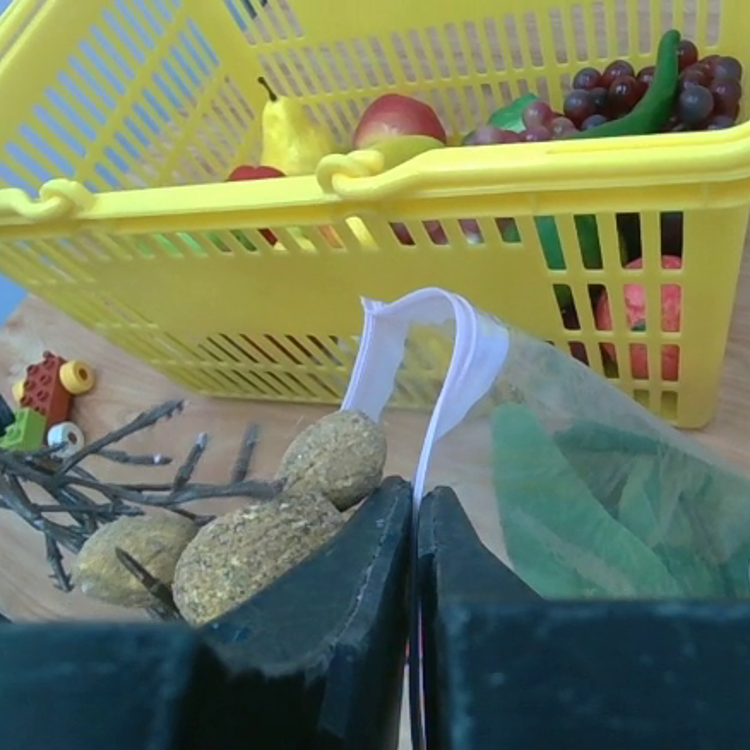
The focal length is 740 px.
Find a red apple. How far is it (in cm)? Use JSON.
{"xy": [399, 115], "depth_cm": 54.8}
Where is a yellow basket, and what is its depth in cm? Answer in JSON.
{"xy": [81, 144], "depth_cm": 47.3}
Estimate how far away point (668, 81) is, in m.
0.427
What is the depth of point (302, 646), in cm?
7.0
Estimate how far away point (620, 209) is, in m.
0.241
